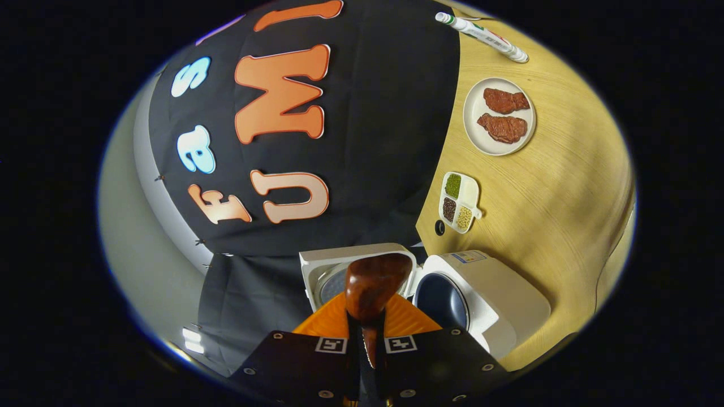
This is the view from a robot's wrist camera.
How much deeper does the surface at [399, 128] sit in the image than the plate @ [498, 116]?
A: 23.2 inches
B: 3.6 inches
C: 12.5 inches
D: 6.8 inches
C: 12.5 inches
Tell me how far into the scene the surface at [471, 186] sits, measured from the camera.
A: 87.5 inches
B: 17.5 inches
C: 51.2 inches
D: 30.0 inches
B: 17.5 inches
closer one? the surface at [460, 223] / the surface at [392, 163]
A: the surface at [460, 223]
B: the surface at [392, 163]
A: the surface at [460, 223]
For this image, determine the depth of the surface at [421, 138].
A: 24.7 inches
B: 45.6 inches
A: 24.7 inches
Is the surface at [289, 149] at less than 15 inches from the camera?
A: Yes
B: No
B: No
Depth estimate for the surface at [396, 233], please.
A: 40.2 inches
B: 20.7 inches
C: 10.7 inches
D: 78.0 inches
A: 40.2 inches
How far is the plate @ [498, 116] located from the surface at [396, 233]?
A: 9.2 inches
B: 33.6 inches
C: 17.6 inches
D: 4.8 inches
B: 33.6 inches
